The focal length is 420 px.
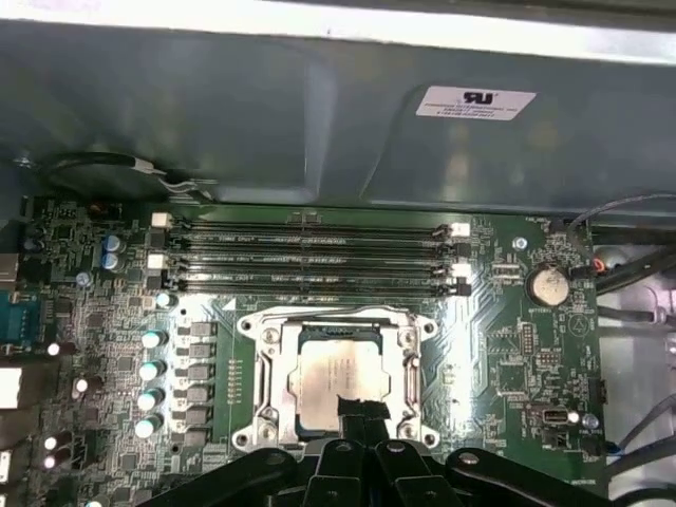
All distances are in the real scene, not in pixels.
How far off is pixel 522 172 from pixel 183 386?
0.19 metres

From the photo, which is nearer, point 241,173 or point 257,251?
point 241,173

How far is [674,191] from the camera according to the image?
19.4cm

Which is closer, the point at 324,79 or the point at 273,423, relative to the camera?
the point at 324,79

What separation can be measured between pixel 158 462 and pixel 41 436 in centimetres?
5.7

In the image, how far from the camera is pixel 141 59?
0.353 feet

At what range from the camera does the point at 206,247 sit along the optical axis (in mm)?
216

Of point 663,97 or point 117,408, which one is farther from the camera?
point 117,408

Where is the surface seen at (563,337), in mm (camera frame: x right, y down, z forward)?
(124, 43, 227)

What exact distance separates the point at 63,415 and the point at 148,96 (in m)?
0.17

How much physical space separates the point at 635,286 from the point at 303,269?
0.20 metres

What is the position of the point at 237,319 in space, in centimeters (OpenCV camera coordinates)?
(-5.1, 3.1, 21.5)

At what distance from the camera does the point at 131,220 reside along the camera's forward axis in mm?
218

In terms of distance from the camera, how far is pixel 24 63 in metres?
0.11

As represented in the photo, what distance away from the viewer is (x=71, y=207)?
21.7 centimetres

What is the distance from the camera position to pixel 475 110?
123 mm

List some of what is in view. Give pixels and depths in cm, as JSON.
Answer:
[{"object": "cpu", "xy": [337, 379], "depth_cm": 20.7}]

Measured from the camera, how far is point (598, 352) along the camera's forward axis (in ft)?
0.75
